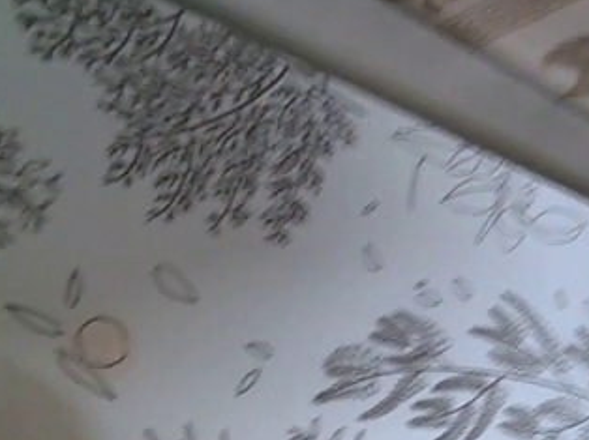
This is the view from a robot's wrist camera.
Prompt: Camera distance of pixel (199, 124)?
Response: Its depth is about 4.8 in.

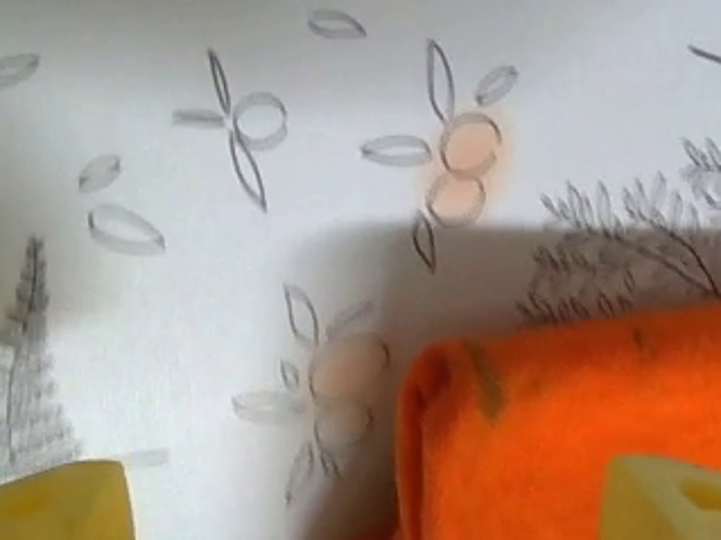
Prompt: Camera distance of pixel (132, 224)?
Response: Its depth is about 4.2 in.

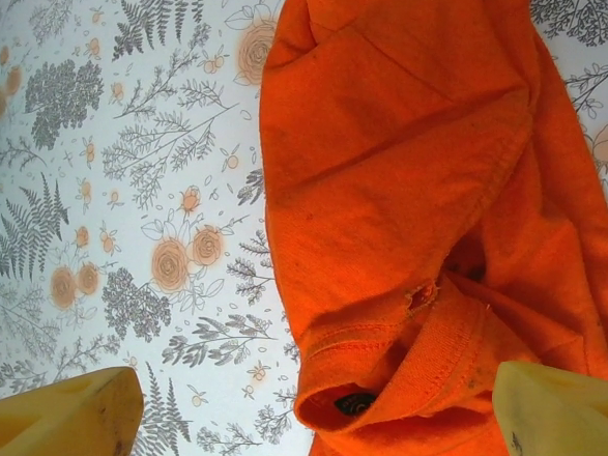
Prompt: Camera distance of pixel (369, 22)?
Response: Its depth is about 7.9 in.

